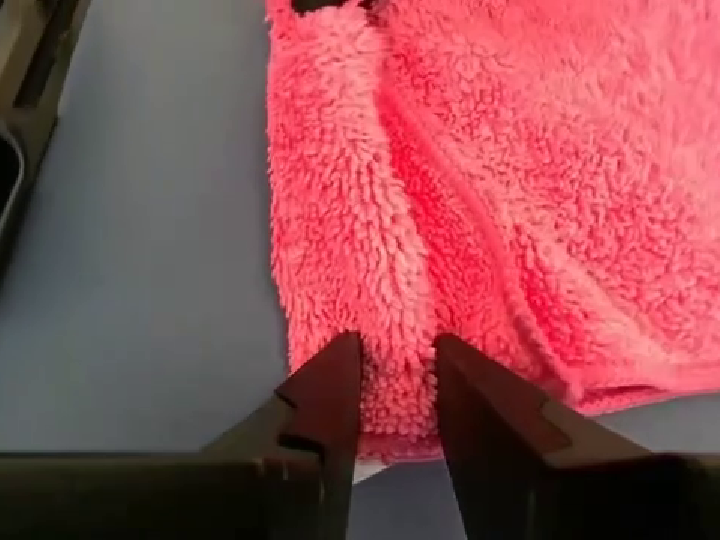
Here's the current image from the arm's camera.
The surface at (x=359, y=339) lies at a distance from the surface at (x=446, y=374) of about 19 millimetres.
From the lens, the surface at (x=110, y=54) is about 131 millimetres away.
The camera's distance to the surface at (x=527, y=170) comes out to 122 millimetres.
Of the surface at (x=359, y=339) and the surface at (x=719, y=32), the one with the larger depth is the surface at (x=719, y=32).
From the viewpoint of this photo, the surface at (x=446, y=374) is 93 millimetres away.
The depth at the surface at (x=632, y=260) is 116 millimetres.
